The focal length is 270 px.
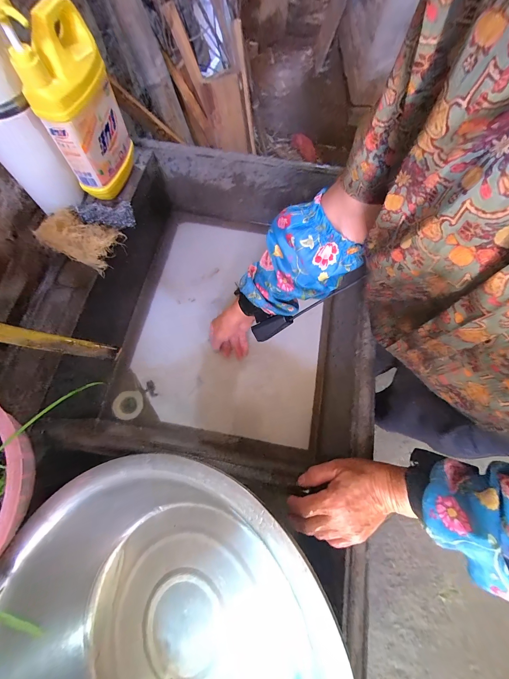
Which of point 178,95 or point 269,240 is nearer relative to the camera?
point 269,240

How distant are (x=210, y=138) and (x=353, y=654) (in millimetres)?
1197

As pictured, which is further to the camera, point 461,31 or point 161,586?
point 161,586

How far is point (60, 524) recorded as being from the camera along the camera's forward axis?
1.064ft

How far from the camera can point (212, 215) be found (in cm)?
69.2

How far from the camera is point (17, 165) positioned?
436 millimetres

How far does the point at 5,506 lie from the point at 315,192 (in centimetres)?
72.0

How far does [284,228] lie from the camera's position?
33.6cm

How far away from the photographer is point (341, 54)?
1616mm

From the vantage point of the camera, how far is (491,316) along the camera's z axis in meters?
0.158

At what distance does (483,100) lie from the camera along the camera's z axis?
126 mm

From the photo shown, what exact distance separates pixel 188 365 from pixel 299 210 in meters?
0.380

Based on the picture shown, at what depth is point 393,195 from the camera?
188 millimetres

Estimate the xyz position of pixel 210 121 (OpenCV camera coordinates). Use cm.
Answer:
(-13.9, -68.6, 84.1)

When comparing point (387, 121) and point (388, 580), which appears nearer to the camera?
point (387, 121)

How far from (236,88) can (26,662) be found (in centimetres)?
125.8

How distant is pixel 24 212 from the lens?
53.7cm

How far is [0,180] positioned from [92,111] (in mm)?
230

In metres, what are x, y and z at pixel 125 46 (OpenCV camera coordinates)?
(-0.343, -0.779, 0.711)

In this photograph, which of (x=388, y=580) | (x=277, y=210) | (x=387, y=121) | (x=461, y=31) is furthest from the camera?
(x=388, y=580)

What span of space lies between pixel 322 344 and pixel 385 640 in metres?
1.083

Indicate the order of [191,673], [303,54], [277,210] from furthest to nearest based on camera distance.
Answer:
[303,54] → [277,210] → [191,673]

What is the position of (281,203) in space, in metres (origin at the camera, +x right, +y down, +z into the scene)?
(0.063, -0.316, 0.623)
